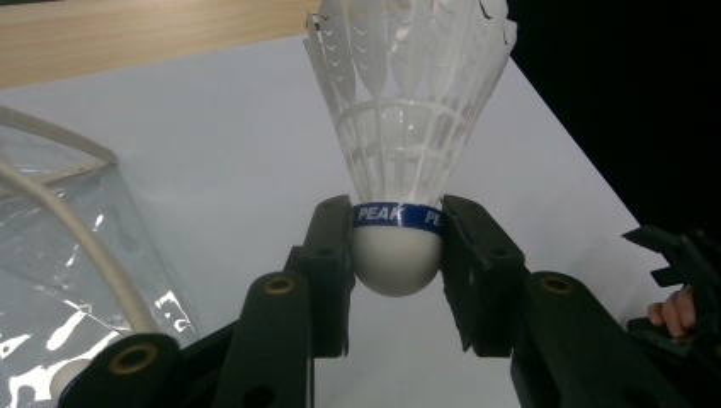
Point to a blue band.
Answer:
(397,215)

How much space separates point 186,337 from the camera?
0.259 m

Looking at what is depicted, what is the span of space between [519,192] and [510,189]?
12 mm

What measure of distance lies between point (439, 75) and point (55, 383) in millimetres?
288

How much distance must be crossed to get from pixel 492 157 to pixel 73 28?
0.454 meters

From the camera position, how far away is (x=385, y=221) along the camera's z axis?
0.286 feet

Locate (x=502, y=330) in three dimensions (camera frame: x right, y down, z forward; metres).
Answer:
(0.030, 0.026, 0.076)

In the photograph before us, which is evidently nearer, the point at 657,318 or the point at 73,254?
the point at 73,254

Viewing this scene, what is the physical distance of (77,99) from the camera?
29.6 cm

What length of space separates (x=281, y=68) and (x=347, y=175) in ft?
0.442

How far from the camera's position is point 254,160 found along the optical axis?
33.2 cm

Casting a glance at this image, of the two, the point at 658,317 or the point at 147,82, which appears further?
the point at 658,317

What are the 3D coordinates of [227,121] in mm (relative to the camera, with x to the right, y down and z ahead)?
(-121, -75, 337)

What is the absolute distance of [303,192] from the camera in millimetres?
338

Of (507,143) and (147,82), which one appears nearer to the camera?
(147,82)

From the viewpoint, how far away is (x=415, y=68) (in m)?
0.079

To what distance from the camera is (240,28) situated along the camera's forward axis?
0.412 meters

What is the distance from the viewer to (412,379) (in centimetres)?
30.8
